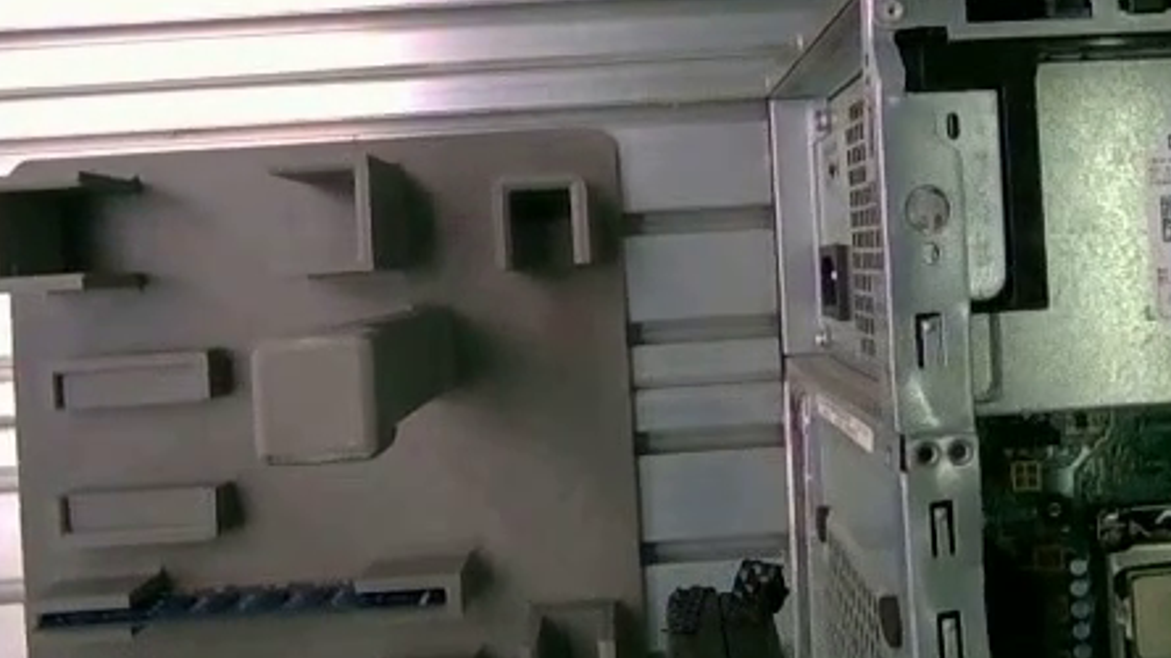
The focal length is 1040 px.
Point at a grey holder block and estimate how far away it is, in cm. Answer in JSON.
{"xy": [169, 514], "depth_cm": 35.7}
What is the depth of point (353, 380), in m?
0.232
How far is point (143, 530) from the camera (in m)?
0.355
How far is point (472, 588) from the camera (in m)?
0.369
